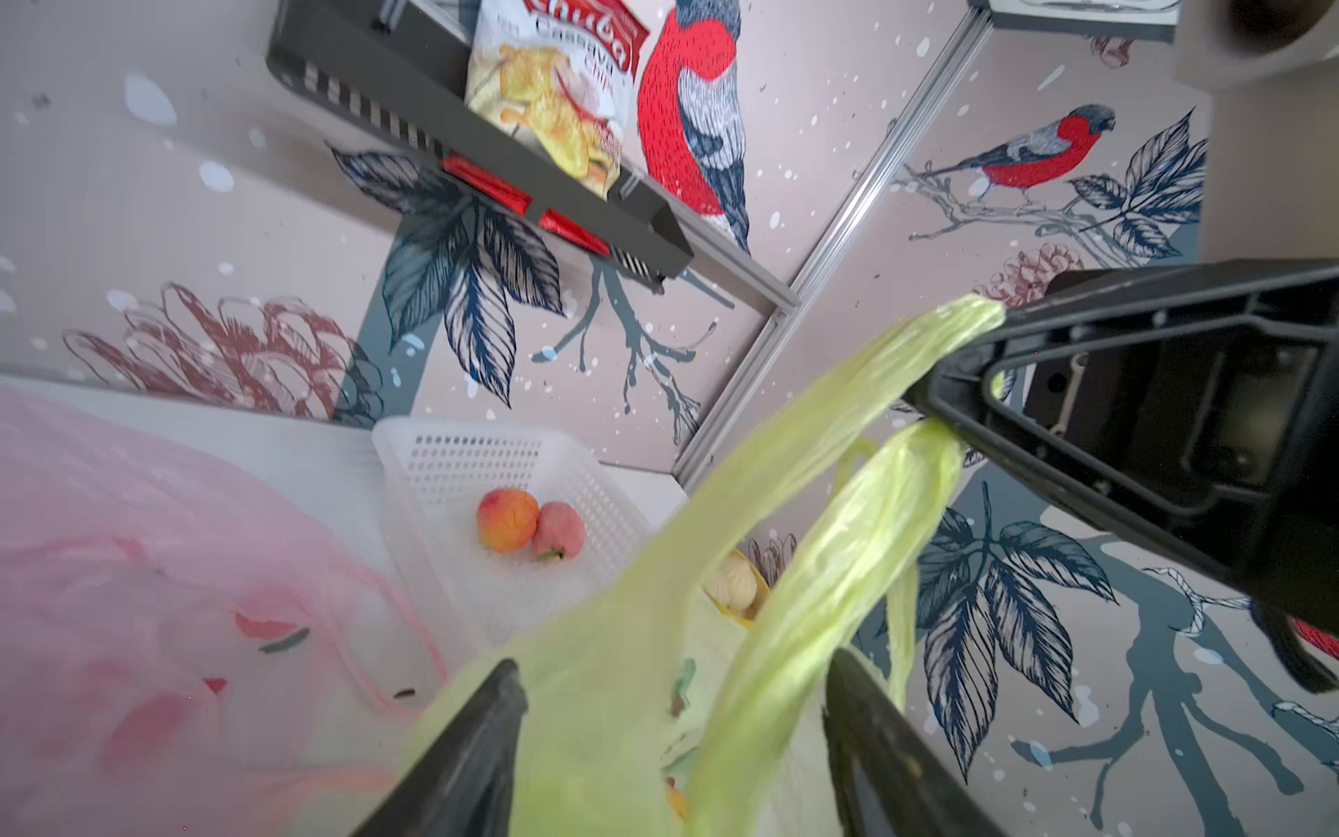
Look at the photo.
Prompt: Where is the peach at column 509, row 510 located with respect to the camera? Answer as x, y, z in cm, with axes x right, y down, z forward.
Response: (-17.0, 10.2, 51.0)

